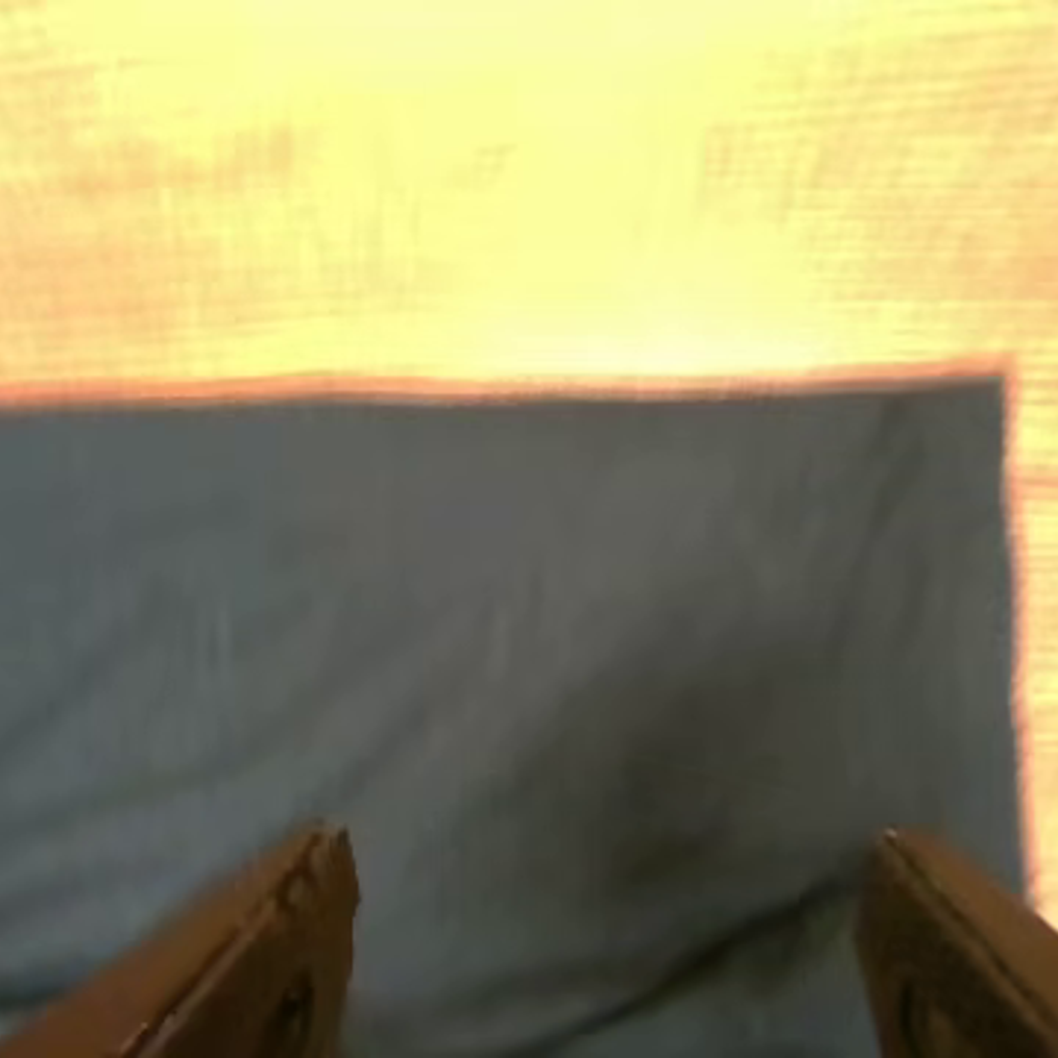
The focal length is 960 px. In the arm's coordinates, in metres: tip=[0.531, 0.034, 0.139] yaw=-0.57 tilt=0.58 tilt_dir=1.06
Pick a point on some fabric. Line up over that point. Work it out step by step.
Fabric: at (589, 642)
Going straight down, the gripper lands at: (627, 754)
Error right in the image ≈ -0.009 m
Error up in the image ≈ 0.027 m
Image right, in the arm's axes = (cos(yaw), sin(yaw)) = (cos(-0.57), sin(-0.57)) = (0.842, -0.540)
Image up, in the arm's axes = (-sin(yaw), cos(yaw)) = (0.540, 0.842)
Move = error right × image right + error up × image up = -0.009 × (0.842, -0.540) + 0.027 × (0.540, 0.842) = (0.007, 0.028) m
New position = tip + move = (0.531, 0.034) + (0.007, 0.028) = (0.538, 0.062) m
Length of the move = √(0.007² + 0.028²) = 0.029 m
Already lined up (within 0.02 m)? 0.029 ≥ 0.02, so no
